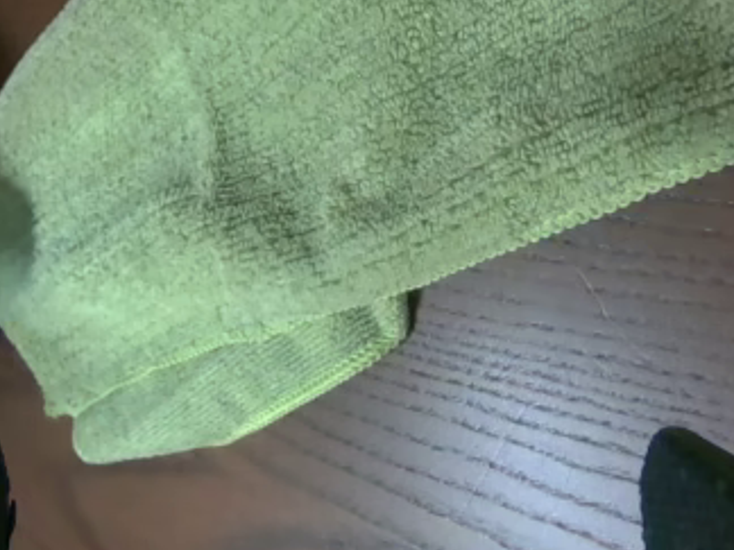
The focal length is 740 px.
To be aimed dead at the cloth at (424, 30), I should move in my camera view up.
Looking down the gripper's axis, the fingertips are behind the cloth by 10.8 cm.
Measured left/right from the fingertips, the cloth sits 2.6 cm to the right.
